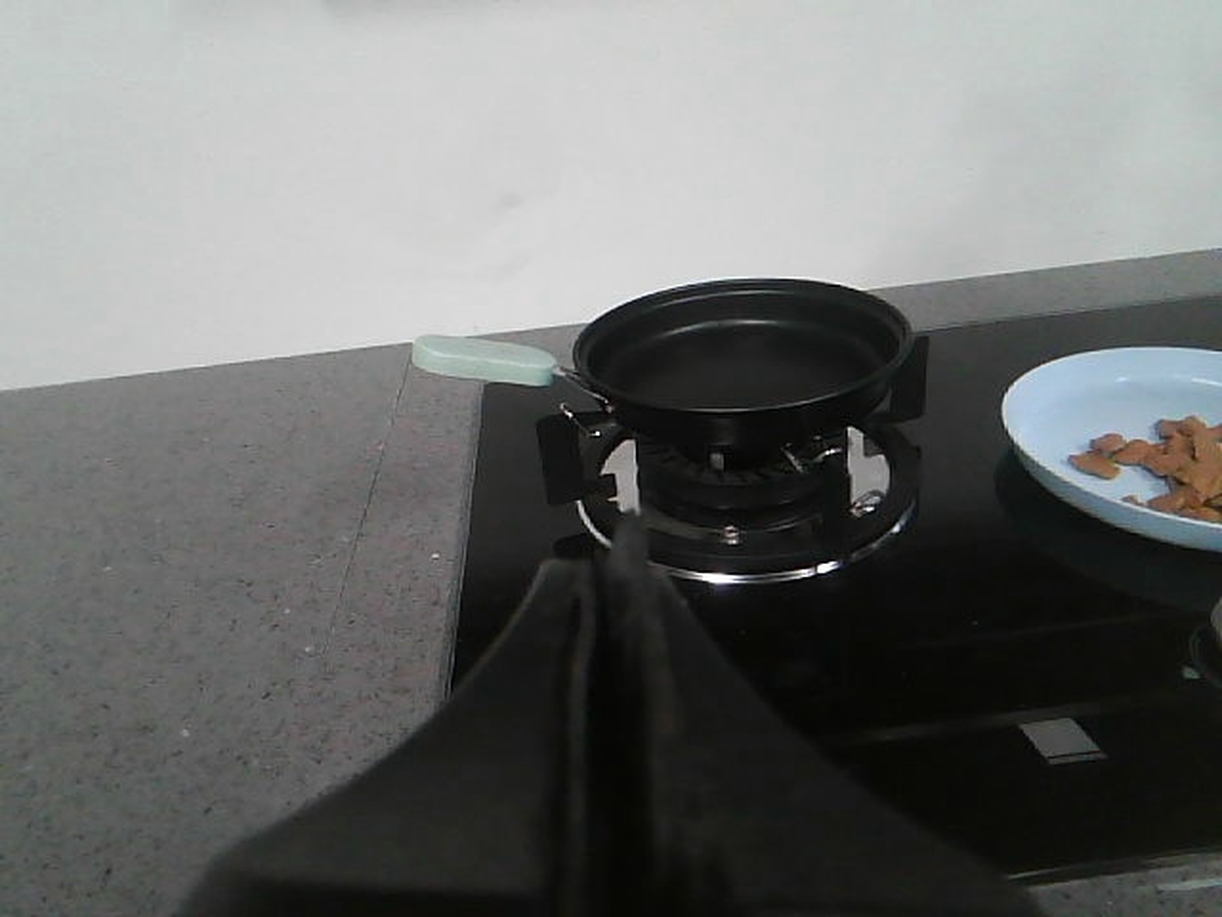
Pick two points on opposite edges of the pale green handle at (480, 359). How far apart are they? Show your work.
Actual span ~ 6.5 cm
Edges: (413, 351), (557, 369)
Span in pixels = sqrt((557 - 413)**2 + (369 - 351)**2) = 145 px
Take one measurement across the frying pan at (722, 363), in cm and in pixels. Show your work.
Actual span ~ 21.5 cm
Edges: (417, 364), (902, 364)
Span in pixels = 902 - 417 = 485 px
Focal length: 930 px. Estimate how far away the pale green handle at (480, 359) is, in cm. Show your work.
Depth = focal length * actual span / span in pixels = 930 * 6.5 / 145 = 41.7 cm
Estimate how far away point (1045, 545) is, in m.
0.435
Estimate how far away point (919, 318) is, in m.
0.696
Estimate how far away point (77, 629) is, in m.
0.459
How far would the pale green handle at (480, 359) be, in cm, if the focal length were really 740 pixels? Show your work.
Depth = focal length * actual span / span in pixels = 740 * 6.5 / 145 = 33.2 cm
